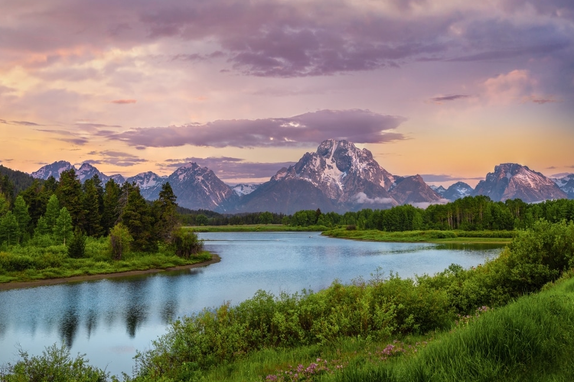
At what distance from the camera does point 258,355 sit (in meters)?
14.9

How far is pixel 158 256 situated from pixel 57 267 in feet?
57.9

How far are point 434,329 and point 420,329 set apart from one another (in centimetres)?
56

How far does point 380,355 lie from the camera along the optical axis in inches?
431

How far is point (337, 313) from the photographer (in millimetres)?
17188

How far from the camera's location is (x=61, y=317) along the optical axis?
33.4 meters

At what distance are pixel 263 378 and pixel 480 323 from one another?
600cm

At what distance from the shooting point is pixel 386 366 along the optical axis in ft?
25.7

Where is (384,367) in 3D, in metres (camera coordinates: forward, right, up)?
(7.18, 1.75, -3.18)

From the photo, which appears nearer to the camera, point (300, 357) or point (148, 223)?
point (300, 357)

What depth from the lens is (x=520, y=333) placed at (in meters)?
8.17

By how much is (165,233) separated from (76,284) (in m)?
25.9

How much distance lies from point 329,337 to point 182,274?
49513 mm

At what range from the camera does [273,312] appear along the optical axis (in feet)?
63.6

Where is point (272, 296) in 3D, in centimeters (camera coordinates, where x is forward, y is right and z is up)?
(2025, -73, -536)

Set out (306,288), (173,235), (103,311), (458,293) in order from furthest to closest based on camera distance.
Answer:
(173,235)
(306,288)
(103,311)
(458,293)

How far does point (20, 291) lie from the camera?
4597 centimetres

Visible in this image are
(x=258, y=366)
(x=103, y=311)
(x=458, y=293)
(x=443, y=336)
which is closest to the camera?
(x=443, y=336)

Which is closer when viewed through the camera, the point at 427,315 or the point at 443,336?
the point at 443,336

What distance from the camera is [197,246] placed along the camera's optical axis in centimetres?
7782

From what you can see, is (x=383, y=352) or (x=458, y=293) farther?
(x=458, y=293)

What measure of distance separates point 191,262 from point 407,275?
134ft

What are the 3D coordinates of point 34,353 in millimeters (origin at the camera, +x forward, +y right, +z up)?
(24059, -15189, -9760)
